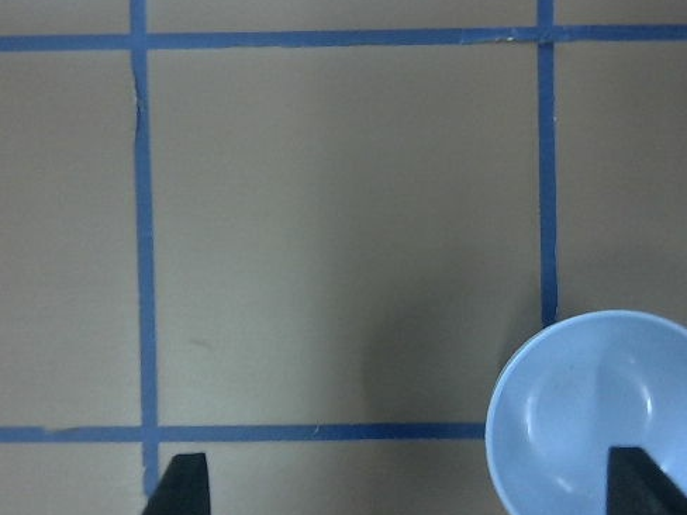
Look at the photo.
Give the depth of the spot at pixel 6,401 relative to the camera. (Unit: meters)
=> 0.406 m
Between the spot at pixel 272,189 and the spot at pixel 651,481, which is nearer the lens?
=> the spot at pixel 651,481
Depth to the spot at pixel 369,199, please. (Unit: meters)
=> 0.394 m
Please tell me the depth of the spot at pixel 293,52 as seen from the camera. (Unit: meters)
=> 0.393 m
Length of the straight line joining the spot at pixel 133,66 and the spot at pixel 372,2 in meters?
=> 0.151 m
